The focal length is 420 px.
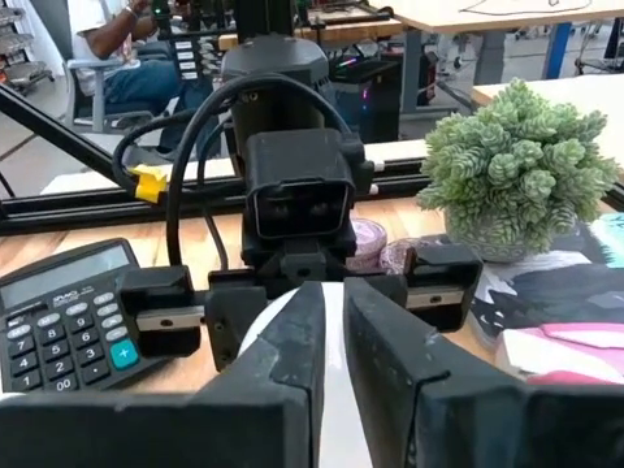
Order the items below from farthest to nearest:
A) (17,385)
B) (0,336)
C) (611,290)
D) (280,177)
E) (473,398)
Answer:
1. (611,290)
2. (0,336)
3. (17,385)
4. (280,177)
5. (473,398)

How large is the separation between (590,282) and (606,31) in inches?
162.60

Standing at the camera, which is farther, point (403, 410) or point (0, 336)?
point (0, 336)

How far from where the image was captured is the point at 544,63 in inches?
132.11

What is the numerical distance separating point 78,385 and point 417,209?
380 millimetres

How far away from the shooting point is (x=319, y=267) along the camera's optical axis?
0.678 feet

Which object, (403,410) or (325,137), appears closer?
(403,410)

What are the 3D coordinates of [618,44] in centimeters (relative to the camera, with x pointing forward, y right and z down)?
(337.0, 238.2, -147.5)

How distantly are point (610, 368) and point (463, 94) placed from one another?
3.639 meters

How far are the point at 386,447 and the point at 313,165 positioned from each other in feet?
0.430

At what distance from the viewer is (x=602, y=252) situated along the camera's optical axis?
0.393 metres

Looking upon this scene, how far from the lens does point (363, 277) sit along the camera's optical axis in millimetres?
211

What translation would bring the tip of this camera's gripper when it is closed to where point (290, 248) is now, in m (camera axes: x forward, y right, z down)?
(0.102, -0.017, -0.010)

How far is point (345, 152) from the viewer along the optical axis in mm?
195

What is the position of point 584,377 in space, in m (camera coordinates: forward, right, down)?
(0.251, 0.157, 0.083)

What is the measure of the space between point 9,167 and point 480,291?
10.945 feet

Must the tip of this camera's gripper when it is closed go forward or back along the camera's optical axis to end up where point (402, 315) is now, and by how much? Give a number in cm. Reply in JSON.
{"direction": "back", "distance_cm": 2.6}

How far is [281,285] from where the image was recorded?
209 millimetres

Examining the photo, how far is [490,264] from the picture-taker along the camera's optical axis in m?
0.388

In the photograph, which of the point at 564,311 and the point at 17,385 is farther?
the point at 564,311

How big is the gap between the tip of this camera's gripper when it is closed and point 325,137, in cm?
10.9

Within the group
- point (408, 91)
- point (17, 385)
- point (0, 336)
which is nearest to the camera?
point (17, 385)

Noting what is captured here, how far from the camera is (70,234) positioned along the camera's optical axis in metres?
0.494

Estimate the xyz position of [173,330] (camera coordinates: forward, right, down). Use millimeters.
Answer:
(219, -73, 51)

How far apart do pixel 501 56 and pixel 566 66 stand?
2.003m

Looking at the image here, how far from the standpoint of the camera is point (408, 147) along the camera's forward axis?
664mm

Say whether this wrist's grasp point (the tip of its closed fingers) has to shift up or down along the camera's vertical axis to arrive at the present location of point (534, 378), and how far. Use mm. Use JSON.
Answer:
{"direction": "down", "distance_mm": 68}
